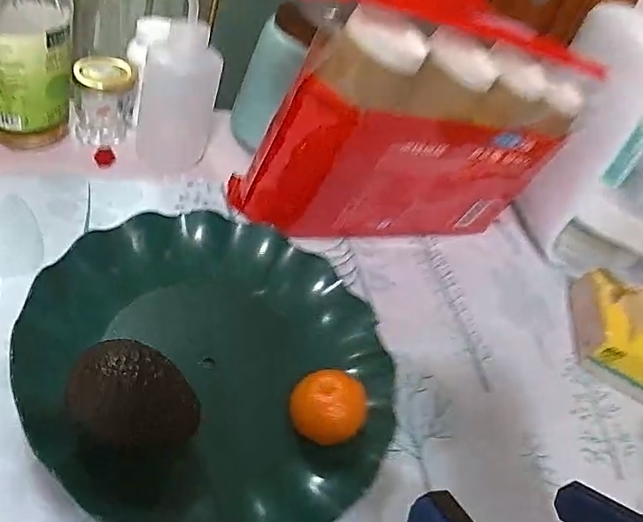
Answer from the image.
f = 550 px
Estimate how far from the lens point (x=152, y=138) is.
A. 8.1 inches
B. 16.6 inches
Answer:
B
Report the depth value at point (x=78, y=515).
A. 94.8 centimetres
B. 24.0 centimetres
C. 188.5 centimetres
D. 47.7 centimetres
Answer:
B
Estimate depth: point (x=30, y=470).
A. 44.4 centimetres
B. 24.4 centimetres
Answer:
B
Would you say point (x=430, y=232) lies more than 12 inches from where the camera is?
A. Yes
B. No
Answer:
A
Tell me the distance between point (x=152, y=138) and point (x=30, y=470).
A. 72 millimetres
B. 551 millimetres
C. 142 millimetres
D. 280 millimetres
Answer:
D
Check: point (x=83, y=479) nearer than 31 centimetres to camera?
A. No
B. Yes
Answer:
B
